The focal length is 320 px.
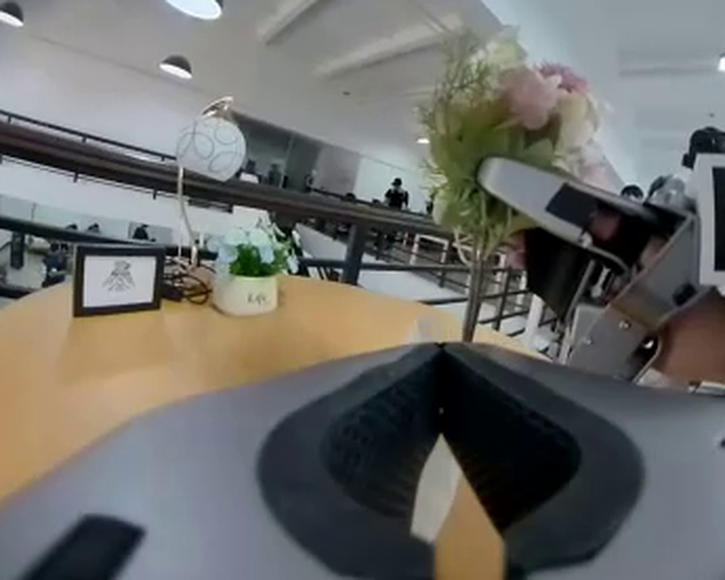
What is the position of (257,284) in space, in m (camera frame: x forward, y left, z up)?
(0.617, 0.198, 0.005)

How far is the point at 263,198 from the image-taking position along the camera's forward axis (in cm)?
86.8

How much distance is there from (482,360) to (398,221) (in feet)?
3.683

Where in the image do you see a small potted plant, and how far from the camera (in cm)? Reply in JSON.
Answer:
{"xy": [249, 272], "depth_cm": 59.2}

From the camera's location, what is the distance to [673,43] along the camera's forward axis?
1309 mm

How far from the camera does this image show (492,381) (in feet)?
0.284

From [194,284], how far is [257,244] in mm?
199

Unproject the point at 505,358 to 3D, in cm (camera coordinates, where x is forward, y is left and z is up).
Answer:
(9.8, -4.4, -2.4)

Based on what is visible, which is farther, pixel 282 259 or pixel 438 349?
pixel 282 259

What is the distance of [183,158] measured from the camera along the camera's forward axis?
527 mm

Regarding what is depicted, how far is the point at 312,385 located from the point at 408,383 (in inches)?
1.09

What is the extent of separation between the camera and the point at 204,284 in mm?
671

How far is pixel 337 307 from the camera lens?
0.794m

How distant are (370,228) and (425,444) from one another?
3.535ft

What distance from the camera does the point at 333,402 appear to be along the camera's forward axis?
82 mm

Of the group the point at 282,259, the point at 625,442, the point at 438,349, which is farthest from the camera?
the point at 282,259

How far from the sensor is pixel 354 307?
82.2 centimetres

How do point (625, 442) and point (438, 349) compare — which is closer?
point (625, 442)
